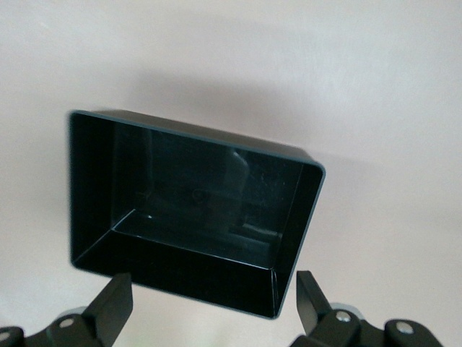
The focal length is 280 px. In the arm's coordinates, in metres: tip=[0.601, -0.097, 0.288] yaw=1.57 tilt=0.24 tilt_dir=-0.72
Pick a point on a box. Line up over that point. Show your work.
Box: pixel (199, 211)
Where the gripper would land: (252, 160)
Gap right in the picture ≈ -0.089 m
Gap up in the picture ≈ -0.092 m
Picture right, in the arm's axes = (cos(yaw), sin(yaw)) = (cos(1.57), sin(1.57)) = (0.001, 1.000)
Picture up, in the arm's axes = (-sin(yaw), cos(yaw)) = (-1.000, 0.001)
Move = gap right × picture right + gap up × picture up = -0.089 × (0.001, 1.000) + (-0.092) × (-1.000, 0.001) = (0.092, -0.089) m
Goal = tip + move = (0.601, -0.097) + (0.092, -0.089) = (0.693, -0.186) m
Distance to move = √(0.092² + (-0.089)²) = 0.128 m
Lined up already (within 0.02 m)? 0.128 ≥ 0.02, so no
